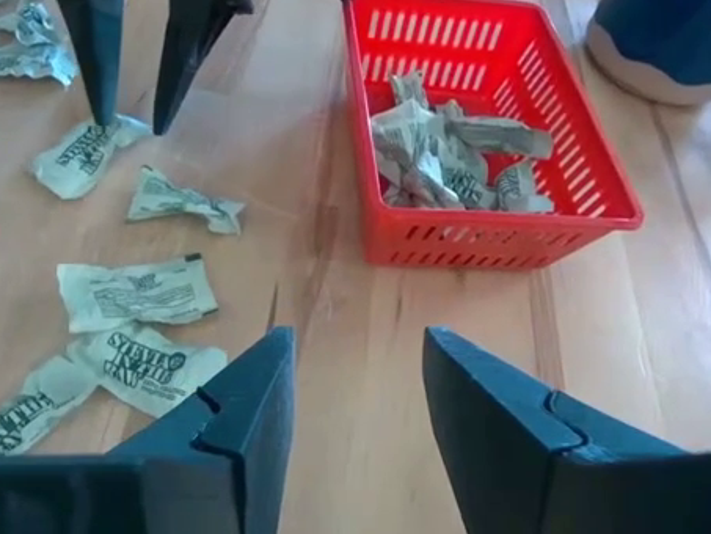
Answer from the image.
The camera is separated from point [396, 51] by 11.4 inches.
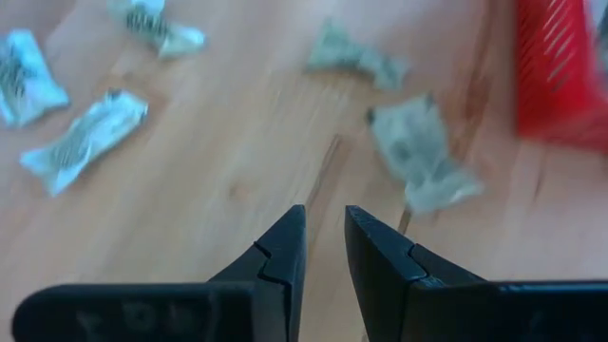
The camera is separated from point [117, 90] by 6.5 inches.
